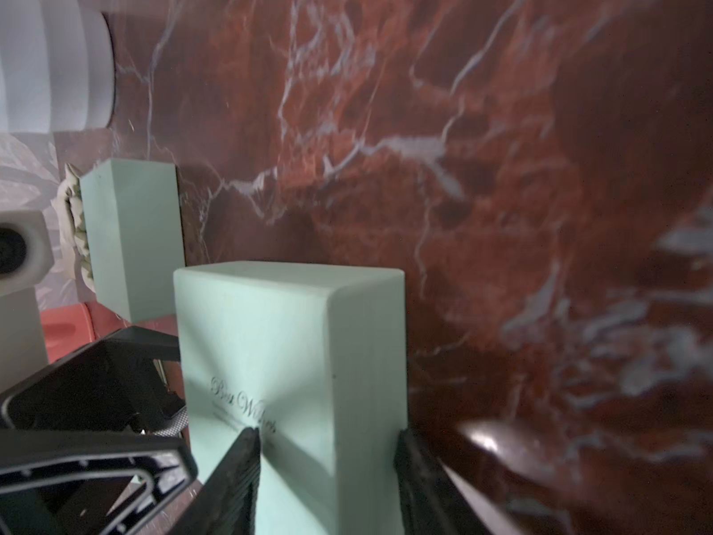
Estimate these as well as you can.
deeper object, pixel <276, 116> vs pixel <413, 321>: pixel <276, 116>
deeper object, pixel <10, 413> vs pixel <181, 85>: pixel <181, 85>
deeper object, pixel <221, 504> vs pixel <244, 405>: pixel <244, 405>
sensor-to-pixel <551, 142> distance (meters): 0.07
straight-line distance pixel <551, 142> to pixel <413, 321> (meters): 0.05
